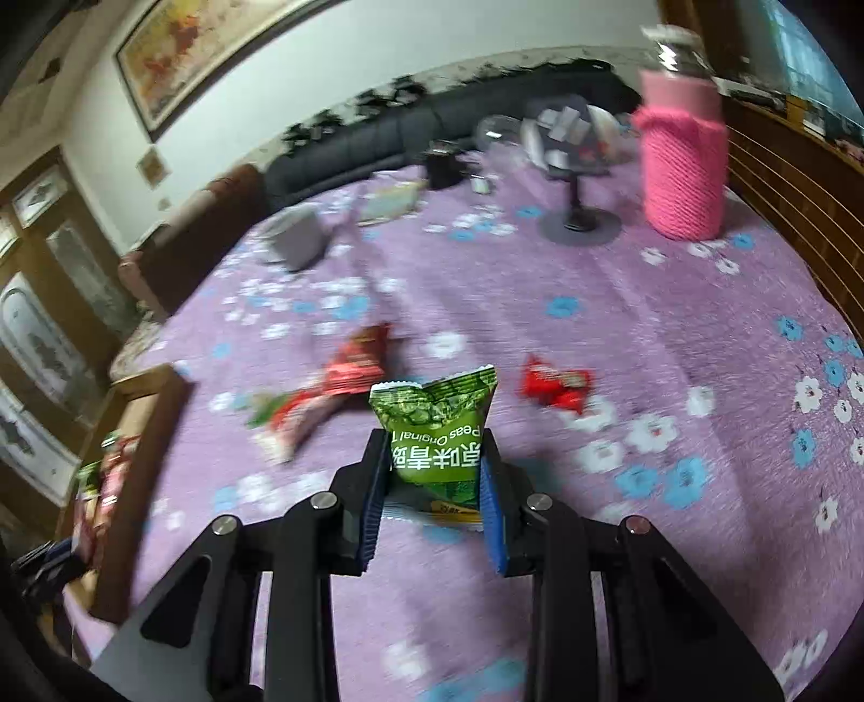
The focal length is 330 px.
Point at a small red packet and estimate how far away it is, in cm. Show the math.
Location: (555, 386)
Opposite edges: (549, 407), (560, 370)
Span in pixels = sqrt((560 - 549)^2 + (407 - 370)^2) = 39 px
True span: about 2.0 cm
Distance from the camera = focal length * true span / span in pixels = 330 * 2.0 / 39 = 16.9 cm
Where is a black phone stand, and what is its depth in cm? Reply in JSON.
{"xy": [578, 221], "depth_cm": 26.5}
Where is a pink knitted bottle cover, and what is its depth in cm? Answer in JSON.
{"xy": [683, 178], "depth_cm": 16.8}
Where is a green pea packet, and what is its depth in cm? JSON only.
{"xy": [434, 427], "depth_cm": 11.1}
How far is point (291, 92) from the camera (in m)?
1.180
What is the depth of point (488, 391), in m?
0.116
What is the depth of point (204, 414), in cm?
26.2
